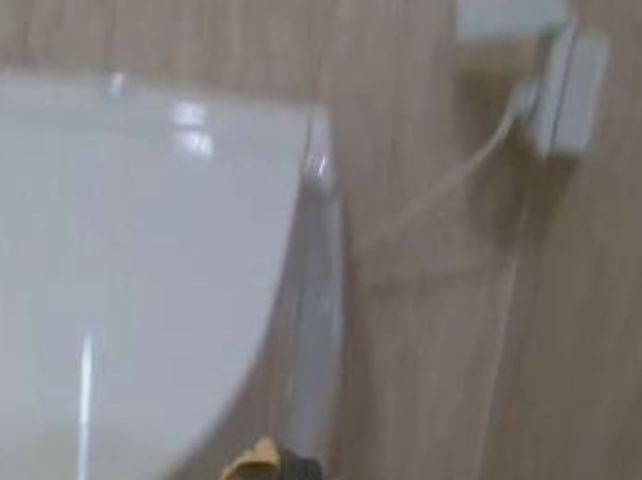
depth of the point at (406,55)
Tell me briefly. The range from the camera to the point at (406,55) is 75.0cm.
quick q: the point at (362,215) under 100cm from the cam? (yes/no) Yes
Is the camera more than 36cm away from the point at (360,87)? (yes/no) Yes
